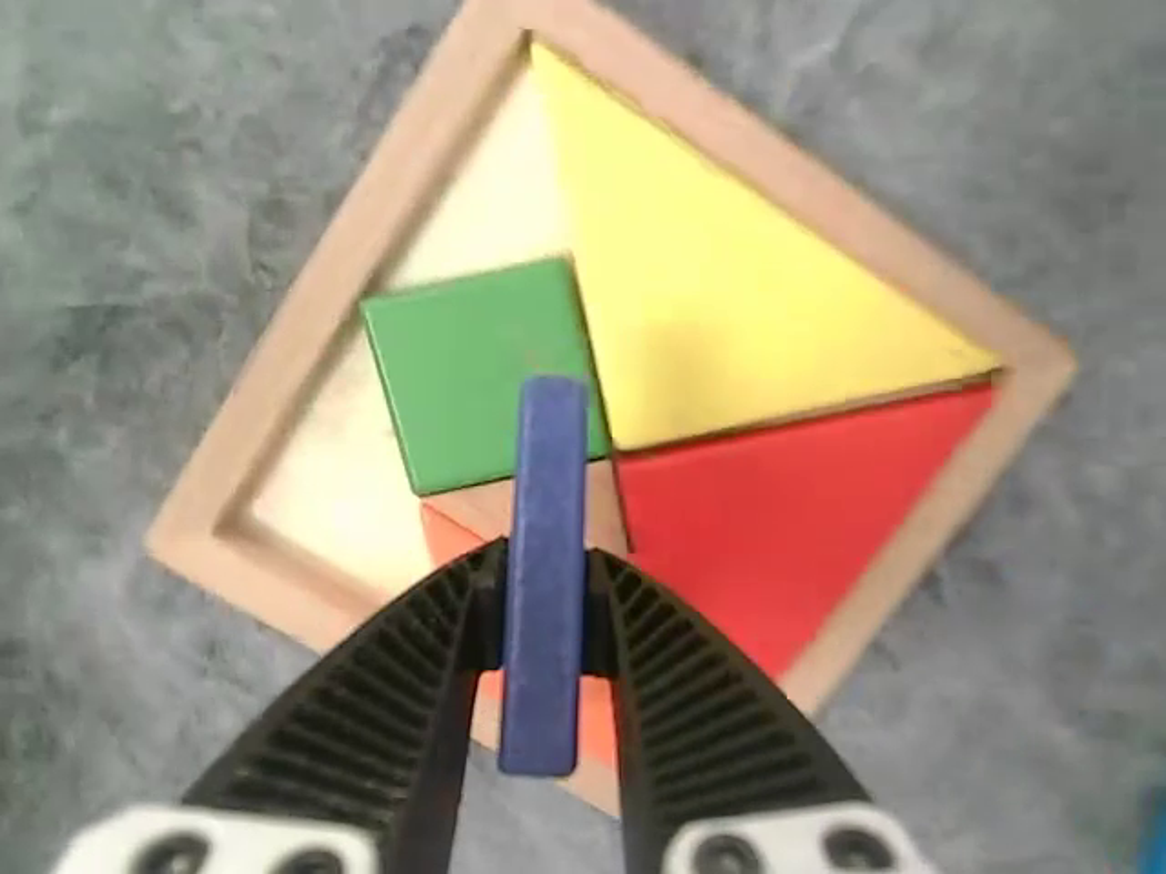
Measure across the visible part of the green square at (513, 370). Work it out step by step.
Physical size ≈ 3.8 cm
Opposite edges: (386, 398), (591, 354)
Size in the image = sqrt((591 - 386)^2 + (398 - 354)^2) = 210 px
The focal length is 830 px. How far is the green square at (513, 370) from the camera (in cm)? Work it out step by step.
Distance = focal length * physical size / size in the image = 830 * 3.8 / 210 = 15.0 cm
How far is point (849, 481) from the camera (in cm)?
15.1
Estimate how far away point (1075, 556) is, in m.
0.16
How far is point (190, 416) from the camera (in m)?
0.16
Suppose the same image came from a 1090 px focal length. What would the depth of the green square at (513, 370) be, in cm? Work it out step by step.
Distance = focal length * physical size / size in the image = 1090 * 3.8 / 210 = 19.7 cm
